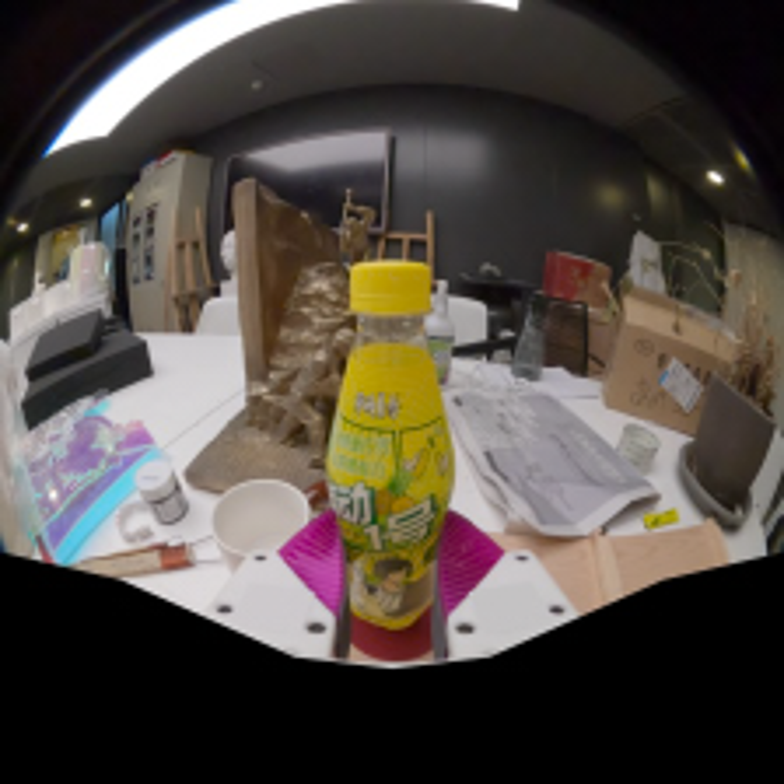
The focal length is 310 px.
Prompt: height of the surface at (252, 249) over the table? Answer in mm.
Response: Its height is 283 millimetres.

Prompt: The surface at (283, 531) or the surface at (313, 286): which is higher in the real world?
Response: It's the surface at (313, 286).

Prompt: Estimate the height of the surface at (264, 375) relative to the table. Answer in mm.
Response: Its height is 104 millimetres.

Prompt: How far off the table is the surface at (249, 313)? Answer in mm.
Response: Its height is 194 millimetres.

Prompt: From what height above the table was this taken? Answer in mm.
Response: The camera is at 264 millimetres.

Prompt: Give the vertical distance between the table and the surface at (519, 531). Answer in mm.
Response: It's 0 millimetres up.

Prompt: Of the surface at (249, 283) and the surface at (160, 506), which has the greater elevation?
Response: The surface at (249, 283) is higher.

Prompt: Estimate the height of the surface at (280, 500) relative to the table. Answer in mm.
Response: Its height is 71 millimetres.

